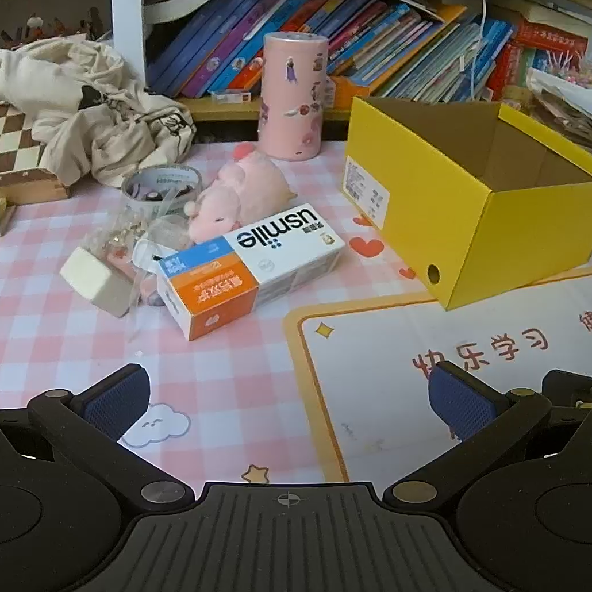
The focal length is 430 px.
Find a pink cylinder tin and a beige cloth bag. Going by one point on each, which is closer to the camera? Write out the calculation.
Pink cylinder tin: at (295, 96), depth ≈ 50.9 cm
Beige cloth bag: at (87, 118), depth ≈ 43.8 cm
Compare the depths: 43.8 < 50.9
Closer: beige cloth bag
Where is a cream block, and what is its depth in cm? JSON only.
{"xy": [96, 280], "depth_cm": 29.8}
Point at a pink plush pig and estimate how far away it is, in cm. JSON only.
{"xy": [240, 197], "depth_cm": 36.6}
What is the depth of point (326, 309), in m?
0.352
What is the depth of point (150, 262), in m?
0.338
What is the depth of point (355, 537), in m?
0.050
